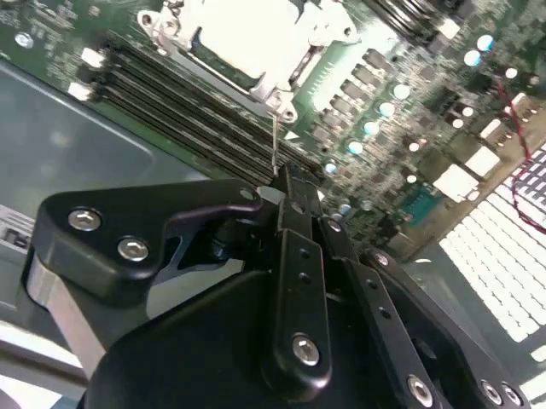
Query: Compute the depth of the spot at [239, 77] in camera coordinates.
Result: 7.6 in
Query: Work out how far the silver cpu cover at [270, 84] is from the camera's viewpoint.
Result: 7.6 in
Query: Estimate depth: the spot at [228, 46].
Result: 7.1 in
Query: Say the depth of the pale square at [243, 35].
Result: 7.0 in
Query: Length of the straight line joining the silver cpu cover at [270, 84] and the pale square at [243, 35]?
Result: 1.2 in
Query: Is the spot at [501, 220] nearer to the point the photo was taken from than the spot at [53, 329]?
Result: No
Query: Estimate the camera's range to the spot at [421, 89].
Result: 7.9 in
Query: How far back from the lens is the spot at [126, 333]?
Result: 2.5 in
